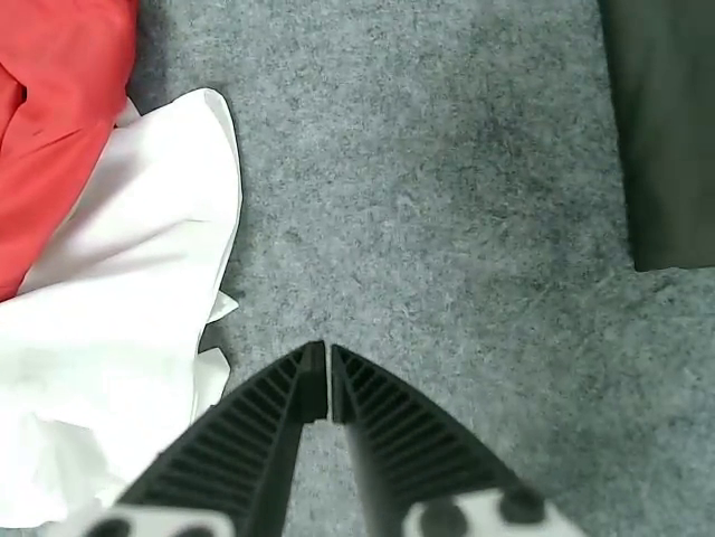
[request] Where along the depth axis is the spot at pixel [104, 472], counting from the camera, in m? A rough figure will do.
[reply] 0.29
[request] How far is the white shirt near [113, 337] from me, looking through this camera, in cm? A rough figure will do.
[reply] 24
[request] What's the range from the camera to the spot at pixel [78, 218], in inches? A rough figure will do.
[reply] 10
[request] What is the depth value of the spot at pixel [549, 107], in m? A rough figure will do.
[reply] 0.26
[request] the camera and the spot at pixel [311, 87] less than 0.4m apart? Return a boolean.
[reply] true
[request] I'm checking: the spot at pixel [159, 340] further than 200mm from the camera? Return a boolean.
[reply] true
